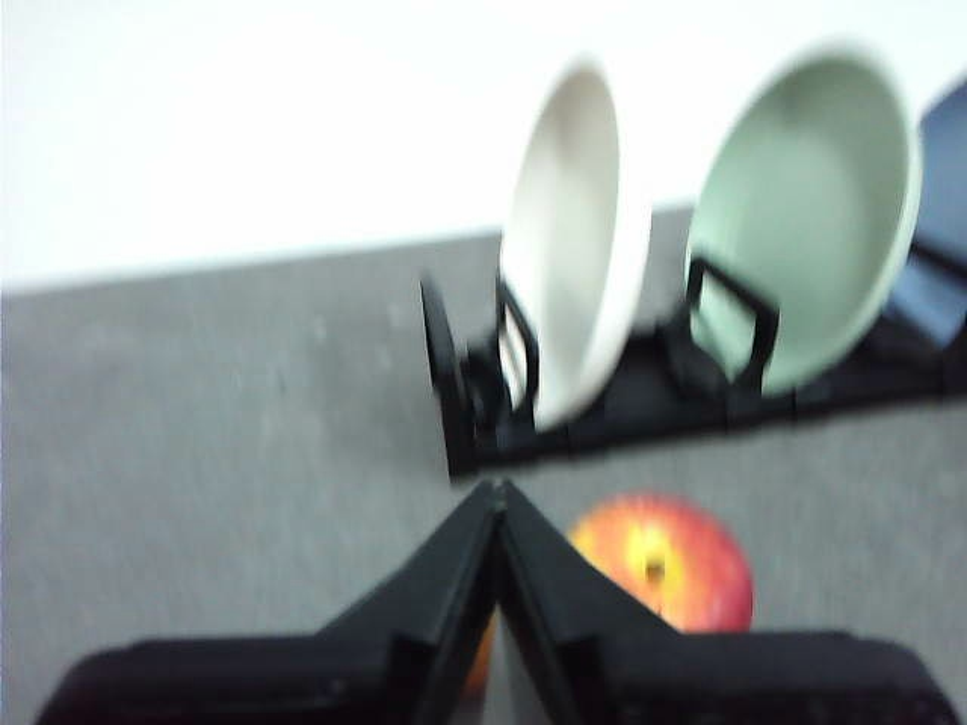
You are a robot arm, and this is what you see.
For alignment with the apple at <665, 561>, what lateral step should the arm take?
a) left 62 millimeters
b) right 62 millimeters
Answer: b) right 62 millimeters
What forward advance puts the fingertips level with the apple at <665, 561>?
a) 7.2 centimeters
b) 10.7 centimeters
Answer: b) 10.7 centimeters
